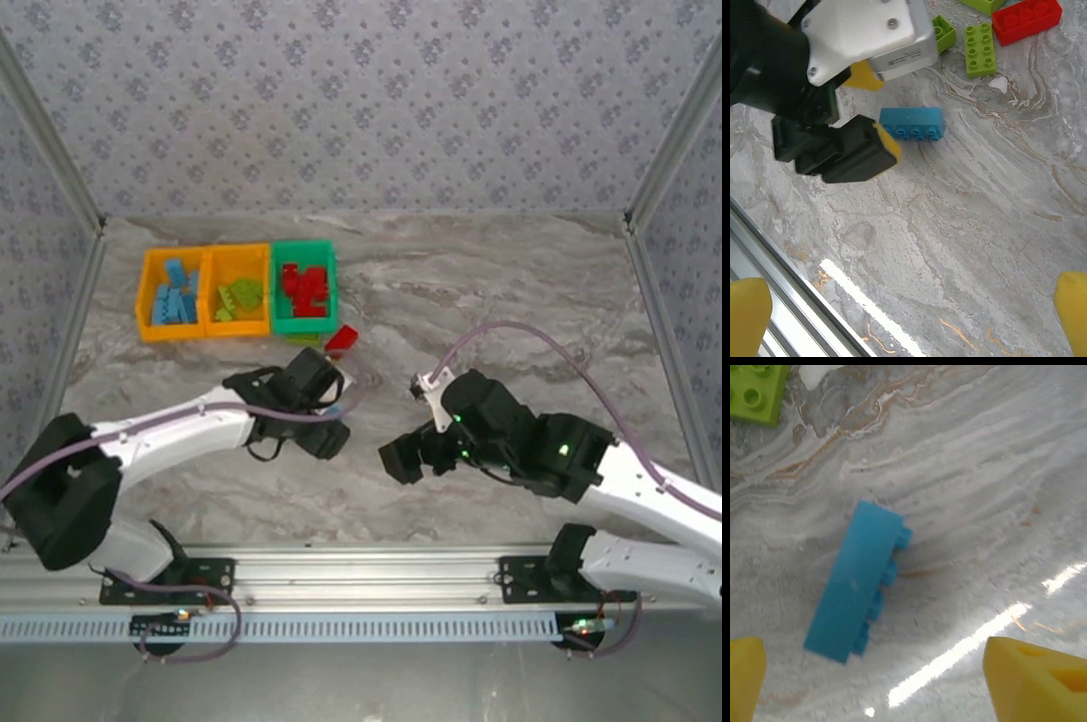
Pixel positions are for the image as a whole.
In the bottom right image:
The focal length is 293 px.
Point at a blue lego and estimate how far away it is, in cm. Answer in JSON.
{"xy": [859, 581], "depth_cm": 11.3}
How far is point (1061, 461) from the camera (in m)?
0.139
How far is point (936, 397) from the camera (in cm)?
14.0
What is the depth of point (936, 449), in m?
0.141
